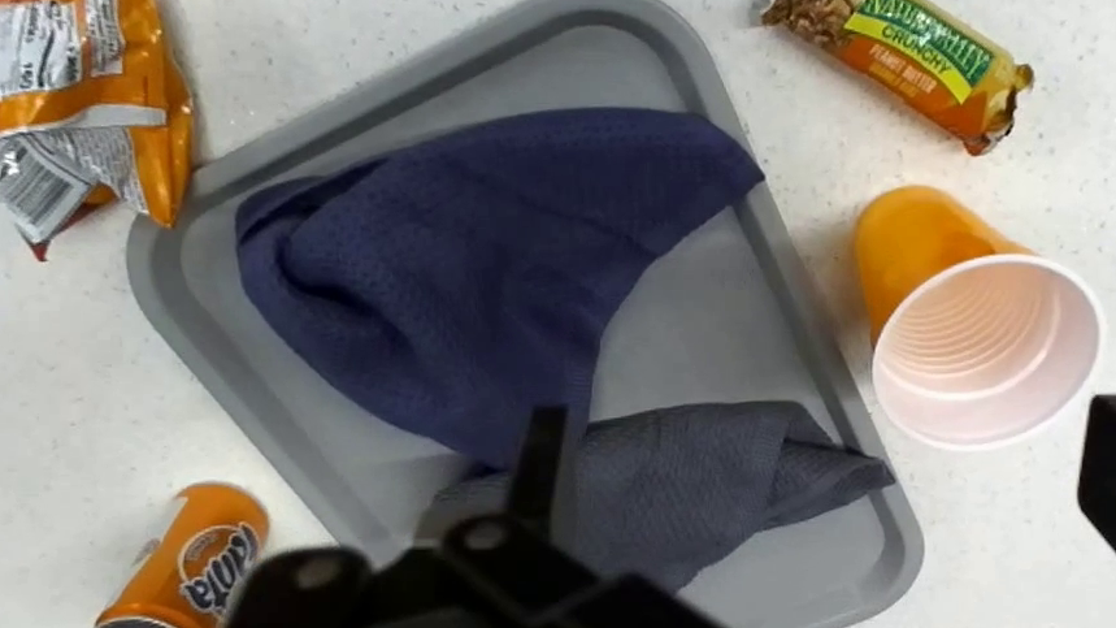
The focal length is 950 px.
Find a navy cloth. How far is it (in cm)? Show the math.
Pixel: (442, 265)
Endpoints: (348, 397), (562, 111)
Span in the image = √((562 - 348)² + (397 - 111)²) = 357 px
Actual span ≈ 16.0 cm
Depth = focal length · actual span / span in the image = 950 · 16.0 / 357 = 42.6 cm
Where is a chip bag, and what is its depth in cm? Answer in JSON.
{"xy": [44, 51], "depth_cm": 38.0}
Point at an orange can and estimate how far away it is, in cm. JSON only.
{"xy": [159, 623], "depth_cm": 45.8}
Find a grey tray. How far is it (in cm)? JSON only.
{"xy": [720, 333], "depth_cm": 50.0}
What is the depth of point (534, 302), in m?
0.460
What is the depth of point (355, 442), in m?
0.530
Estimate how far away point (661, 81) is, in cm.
43.4
